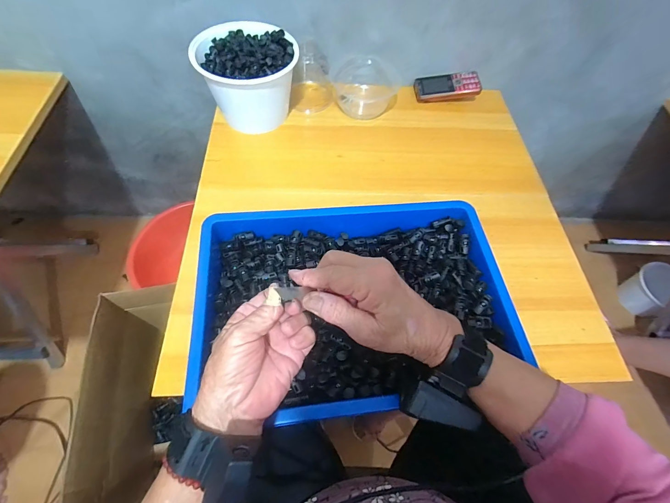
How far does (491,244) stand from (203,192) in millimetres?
467

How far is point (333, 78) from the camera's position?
0.619 metres

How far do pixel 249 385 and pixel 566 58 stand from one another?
0.849m

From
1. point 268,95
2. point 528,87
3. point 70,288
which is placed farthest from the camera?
point 70,288

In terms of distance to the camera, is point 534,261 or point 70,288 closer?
point 534,261

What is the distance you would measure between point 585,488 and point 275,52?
2.117 feet

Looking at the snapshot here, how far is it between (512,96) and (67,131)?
1057mm

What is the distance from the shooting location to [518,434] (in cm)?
26.5

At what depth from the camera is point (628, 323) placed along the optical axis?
100.4 cm

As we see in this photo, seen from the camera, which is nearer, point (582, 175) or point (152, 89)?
point (152, 89)

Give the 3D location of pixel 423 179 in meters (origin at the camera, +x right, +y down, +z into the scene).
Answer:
(0.161, -0.131, 0.550)

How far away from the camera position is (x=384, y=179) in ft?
1.762

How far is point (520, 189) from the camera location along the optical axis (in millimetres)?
529

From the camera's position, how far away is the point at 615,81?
71.2 cm

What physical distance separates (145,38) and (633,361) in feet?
4.412

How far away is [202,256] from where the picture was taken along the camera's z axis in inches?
14.17

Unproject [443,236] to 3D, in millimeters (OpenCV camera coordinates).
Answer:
(154, -22, 431)

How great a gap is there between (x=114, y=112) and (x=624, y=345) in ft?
4.554

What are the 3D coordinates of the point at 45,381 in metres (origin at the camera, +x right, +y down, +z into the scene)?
(-0.746, 0.335, 0.776)

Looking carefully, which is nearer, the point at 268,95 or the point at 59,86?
the point at 268,95

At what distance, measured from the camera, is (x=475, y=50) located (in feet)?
1.987

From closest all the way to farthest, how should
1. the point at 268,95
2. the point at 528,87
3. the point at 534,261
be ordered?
1. the point at 534,261
2. the point at 268,95
3. the point at 528,87

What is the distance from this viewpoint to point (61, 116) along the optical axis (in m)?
0.679
